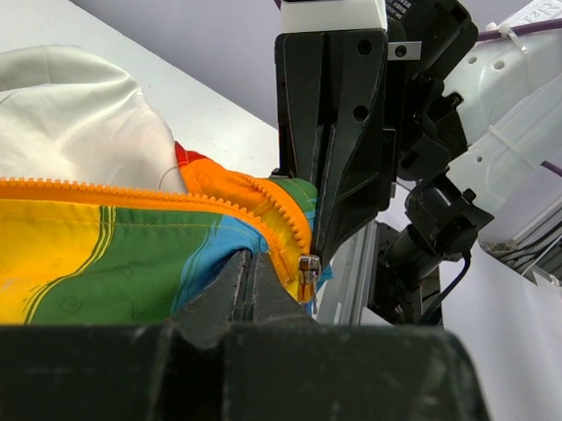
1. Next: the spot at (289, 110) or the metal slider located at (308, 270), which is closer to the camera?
metal slider located at (308, 270)
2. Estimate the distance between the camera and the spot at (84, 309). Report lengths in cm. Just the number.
13.8
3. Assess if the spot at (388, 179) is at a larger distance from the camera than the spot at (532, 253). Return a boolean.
False
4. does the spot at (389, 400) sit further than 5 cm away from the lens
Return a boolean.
False
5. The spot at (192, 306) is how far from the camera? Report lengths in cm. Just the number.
9.2
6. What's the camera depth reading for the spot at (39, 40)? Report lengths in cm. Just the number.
54.4
